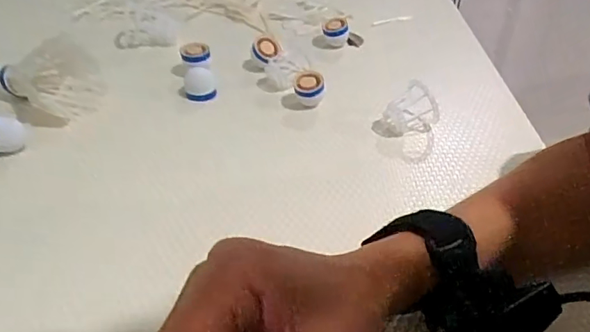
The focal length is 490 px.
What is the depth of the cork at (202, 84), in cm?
43.2
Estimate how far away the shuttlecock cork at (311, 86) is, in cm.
42.2
